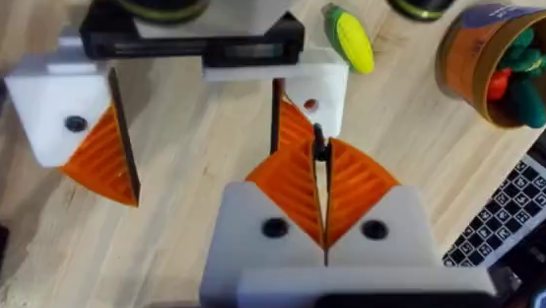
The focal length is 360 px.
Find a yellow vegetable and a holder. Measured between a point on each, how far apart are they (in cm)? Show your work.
Yellow vegetable: at (348, 38), depth ≈ 38.0 cm
Holder: at (472, 63), depth ≈ 40.6 cm
Difference in the image plane ≈ 14.4 cm
Depth difference = 40.6 - 38.0 = 2.6 cm
Total distance = sqrt(difference in the image plane^2 + depth difference^2) = sqrt(14.4^2 + 2.6^2) = 14.6 cm
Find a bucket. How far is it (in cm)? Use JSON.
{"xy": [459, 48], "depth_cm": 42.9}
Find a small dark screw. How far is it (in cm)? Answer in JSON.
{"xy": [318, 149], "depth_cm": 18.8}
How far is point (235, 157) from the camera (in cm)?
43.9
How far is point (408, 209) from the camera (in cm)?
15.6
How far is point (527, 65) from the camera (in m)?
0.40
